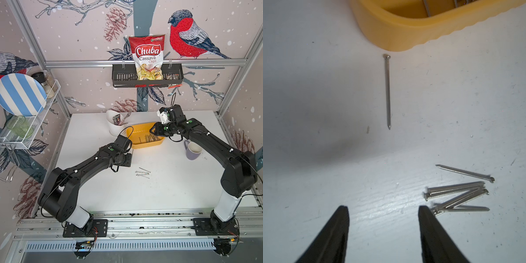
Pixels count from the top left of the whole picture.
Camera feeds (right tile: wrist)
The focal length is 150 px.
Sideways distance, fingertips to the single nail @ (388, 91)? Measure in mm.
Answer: right: 3
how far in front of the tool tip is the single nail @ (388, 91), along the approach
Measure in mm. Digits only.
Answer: 102
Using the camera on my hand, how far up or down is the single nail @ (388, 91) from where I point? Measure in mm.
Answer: up: 49
